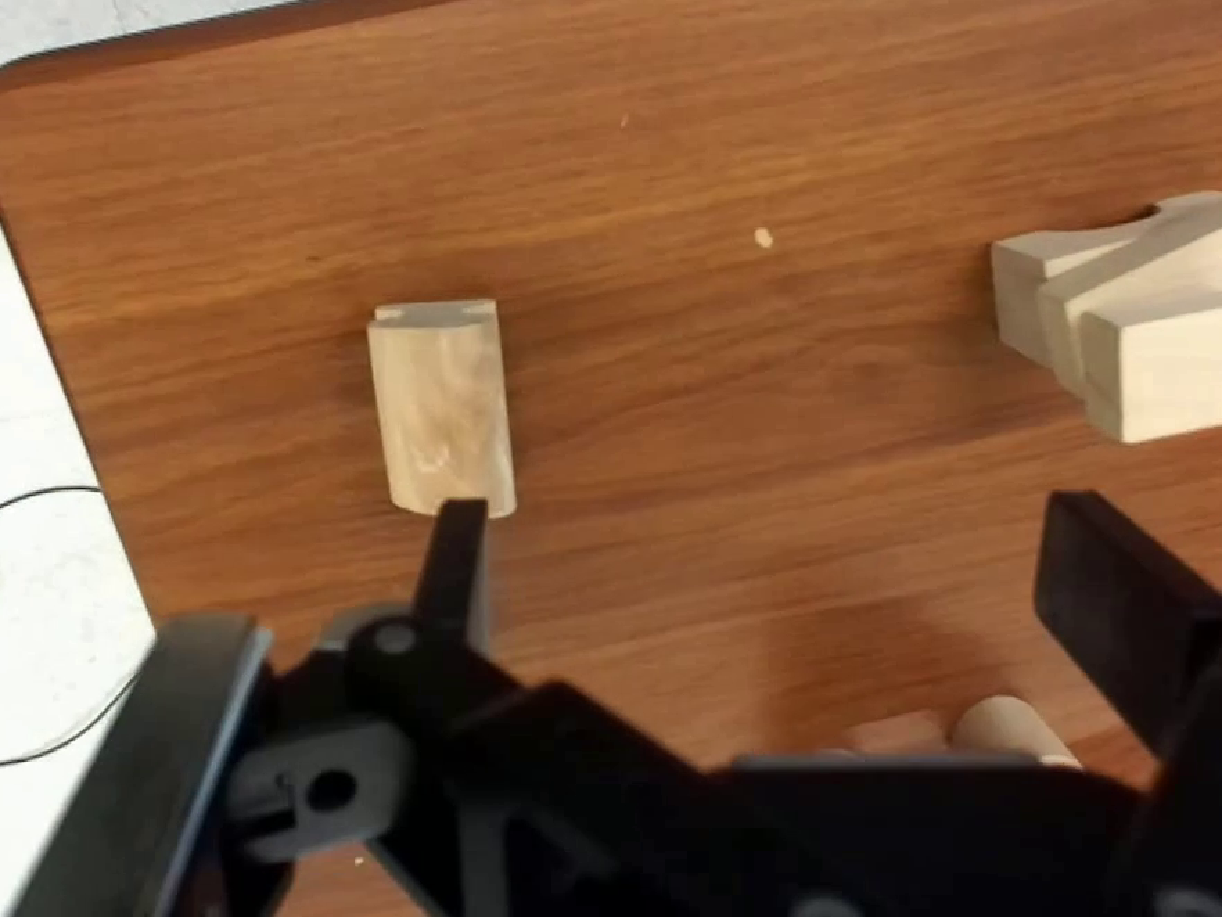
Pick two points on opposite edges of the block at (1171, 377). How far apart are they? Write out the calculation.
Real span: about 3.2 cm
Edge pixels: (1155, 297), (1183, 433)
Apparent span = sqrt((1183 - 1155)^2 + (433 - 297)^2) = 139 px
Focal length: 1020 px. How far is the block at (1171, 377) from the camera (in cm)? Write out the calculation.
Distance from the camera = focal length * real span / apparent span = 1020 * 3.2 / 139 = 23.5 cm
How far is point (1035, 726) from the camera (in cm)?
31.3
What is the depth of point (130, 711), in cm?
10.0
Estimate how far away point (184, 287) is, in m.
0.259
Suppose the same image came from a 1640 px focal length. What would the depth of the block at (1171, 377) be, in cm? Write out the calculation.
Distance from the camera = focal length * real span / apparent span = 1640 * 3.2 / 139 = 37.8 cm
